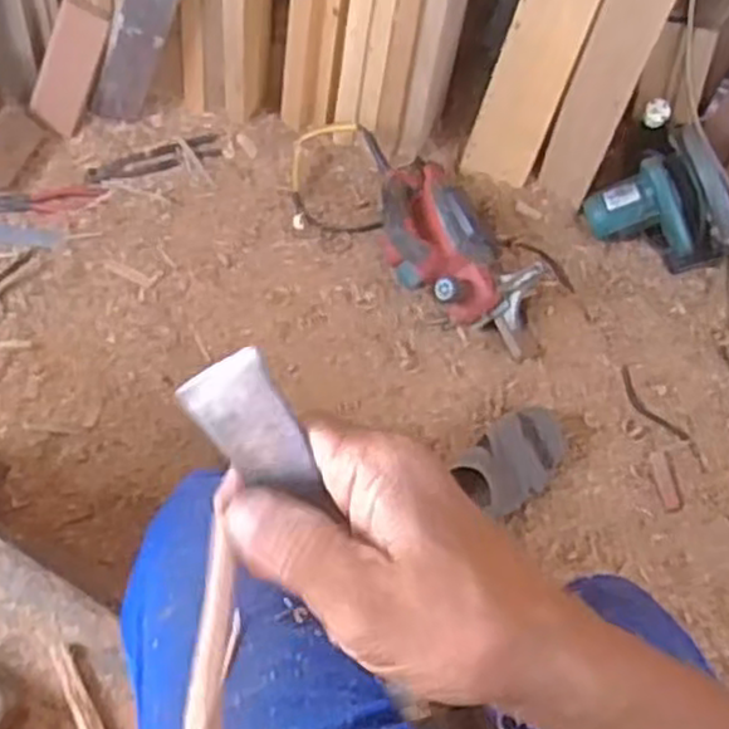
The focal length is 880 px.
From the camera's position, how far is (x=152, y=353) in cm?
135.2

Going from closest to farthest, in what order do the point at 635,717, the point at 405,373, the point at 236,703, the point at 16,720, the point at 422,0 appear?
the point at 635,717 < the point at 236,703 < the point at 16,720 < the point at 422,0 < the point at 405,373

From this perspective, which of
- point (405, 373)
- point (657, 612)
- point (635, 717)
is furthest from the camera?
point (405, 373)

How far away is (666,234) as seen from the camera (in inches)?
50.90

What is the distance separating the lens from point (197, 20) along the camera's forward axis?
132.9 centimetres

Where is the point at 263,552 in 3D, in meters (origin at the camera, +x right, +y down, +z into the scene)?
(-0.035, 0.065, 0.321)

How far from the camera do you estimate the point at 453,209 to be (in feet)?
4.206

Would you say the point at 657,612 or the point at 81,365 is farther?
the point at 81,365

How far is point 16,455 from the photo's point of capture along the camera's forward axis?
1270 mm

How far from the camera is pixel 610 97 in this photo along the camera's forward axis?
1.222 m

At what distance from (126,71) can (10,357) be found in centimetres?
48.2

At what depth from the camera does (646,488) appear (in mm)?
1257

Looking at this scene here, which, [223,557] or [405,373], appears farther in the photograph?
[405,373]

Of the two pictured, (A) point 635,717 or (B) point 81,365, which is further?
(B) point 81,365

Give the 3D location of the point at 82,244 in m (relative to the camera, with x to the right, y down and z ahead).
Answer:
(-0.443, -0.193, 1.406)

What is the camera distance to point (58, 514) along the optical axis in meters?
1.267

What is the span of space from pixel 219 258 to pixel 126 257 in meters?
0.145

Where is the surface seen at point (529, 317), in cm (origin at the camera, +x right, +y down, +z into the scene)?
(25.6, -7.5, 134.9)

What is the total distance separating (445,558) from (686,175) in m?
1.136

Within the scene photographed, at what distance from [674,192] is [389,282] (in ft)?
1.479

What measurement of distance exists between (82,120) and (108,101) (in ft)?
0.187

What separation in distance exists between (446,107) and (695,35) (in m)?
0.411

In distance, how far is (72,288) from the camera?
1379 millimetres
